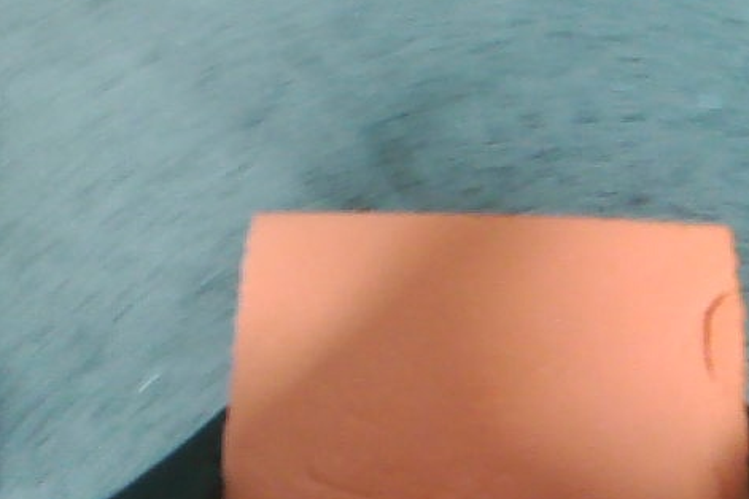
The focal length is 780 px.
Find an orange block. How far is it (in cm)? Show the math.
Position in the image: (485, 456)
Opposite edges: (225, 444), (748, 444)
Apparent span = 748 − 225 = 523 px
Actual span ≈ 6.0 cm
Distance from the camera = focal length × actual span / apparent span = 780 × 6.0 / 523 = 8.9 cm
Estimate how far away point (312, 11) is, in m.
0.229
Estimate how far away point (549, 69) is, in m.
0.227
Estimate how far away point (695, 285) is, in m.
0.094
